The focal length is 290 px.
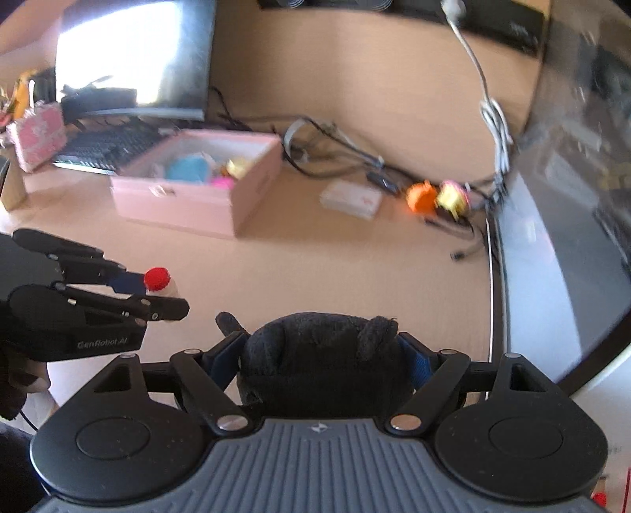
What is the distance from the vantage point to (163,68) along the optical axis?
0.415 m

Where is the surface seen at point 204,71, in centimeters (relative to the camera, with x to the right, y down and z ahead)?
(-20.2, -33.7, 39.6)

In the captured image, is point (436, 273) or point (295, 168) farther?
point (295, 168)

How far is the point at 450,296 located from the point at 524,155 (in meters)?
0.229

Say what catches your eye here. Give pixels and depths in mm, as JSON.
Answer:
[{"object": "black plush toy", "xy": [321, 365], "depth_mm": 113}]

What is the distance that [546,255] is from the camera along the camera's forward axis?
0.200 m

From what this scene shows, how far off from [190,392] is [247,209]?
32.3cm

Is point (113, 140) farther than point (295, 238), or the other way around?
point (113, 140)

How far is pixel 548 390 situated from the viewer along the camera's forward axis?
0.060 metres

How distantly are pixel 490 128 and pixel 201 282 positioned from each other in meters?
0.470

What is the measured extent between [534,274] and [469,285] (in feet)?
0.363

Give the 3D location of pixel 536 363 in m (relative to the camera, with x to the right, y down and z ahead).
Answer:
(0.152, 0.068, 0.158)

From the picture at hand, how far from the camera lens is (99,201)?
39.6 cm

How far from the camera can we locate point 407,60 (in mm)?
376

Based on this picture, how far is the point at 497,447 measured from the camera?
0.144 ft

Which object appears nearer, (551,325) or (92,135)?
(551,325)

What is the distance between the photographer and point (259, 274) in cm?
30.9

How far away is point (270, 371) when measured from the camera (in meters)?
0.109
